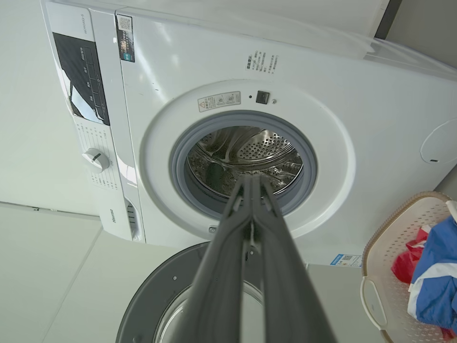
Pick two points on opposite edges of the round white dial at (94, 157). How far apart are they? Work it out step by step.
Physical size ≈ 5.3 cm
Endpoints: (89, 149), (103, 170)
Size in pixels = sqrt((103 - 89)^2 + (170 - 149)^2) = 25 px
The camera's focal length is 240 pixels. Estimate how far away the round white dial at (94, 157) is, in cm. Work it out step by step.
Depth = focal length * physical size / size in pixels = 240 * 5.3 / 25 = 50.9 cm
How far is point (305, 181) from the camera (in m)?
0.551
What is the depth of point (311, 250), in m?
0.705
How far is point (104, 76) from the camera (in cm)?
38.7
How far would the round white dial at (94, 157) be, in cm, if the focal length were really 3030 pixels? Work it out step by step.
Depth = focal length * physical size / size in pixels = 3030 * 5.3 / 25 = 642.4 cm
